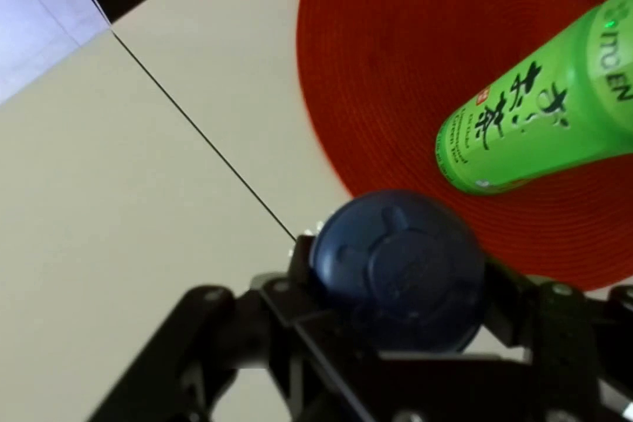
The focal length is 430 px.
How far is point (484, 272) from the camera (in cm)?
13.7
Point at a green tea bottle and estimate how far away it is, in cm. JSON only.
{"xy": [580, 107], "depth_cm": 17.7}
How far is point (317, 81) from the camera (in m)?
0.311
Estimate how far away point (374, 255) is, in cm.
12.9
